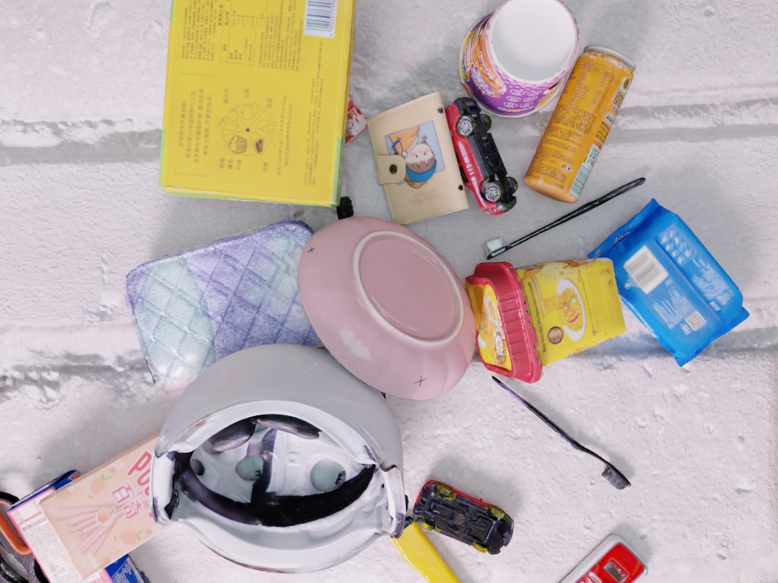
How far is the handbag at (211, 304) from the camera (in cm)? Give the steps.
Edge pixels: (125, 288), (312, 231)
Actual span across the line of sight ≈ 19.1 cm
Apparent span = √((312 − 125)² + (288 − 231)²) = 195 px
Focal length ≈ 740 px
Depth = focal length × actual span ÷ apparent span = 740 × 19.1 ÷ 195 = 72.5 cm
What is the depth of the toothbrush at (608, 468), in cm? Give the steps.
Edge pixels: (494, 375), (624, 489)
Actual span across the line of sight ≈ 18.0 cm
Apparent span = √((624 − 494)² + (489 − 375)²) = 173 px
Depth = focal length × actual span ÷ apparent span = 740 × 18.0 ÷ 173 = 77.0 cm
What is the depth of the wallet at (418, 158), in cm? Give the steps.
Edge pixels: (400, 104), (430, 218)
Actual span across the line of sight ≈ 11.6 cm
Apparent span = √((430 − 400)² + (218 − 104)²) = 118 px
Depth = focal length × actual span ÷ apparent span = 740 × 11.6 ÷ 118 = 72.7 cm
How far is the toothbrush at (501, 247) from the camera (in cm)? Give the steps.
Edge pixels: (485, 254), (642, 177)
Actual span across the line of sight ≈ 17.9 cm
Apparent span = √((642 − 485)² + (254 − 177)²) = 175 px
Depth = focal length × actual span ÷ apparent span = 740 × 17.9 ÷ 175 = 75.7 cm
